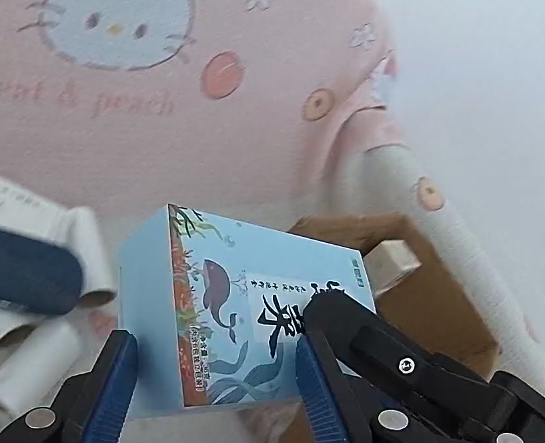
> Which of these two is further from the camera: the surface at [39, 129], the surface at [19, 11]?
surface at [39, 129]
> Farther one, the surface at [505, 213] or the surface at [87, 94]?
surface at [505, 213]
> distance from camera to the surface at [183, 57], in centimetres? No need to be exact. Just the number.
46
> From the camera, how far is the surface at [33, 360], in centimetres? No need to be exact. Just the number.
27
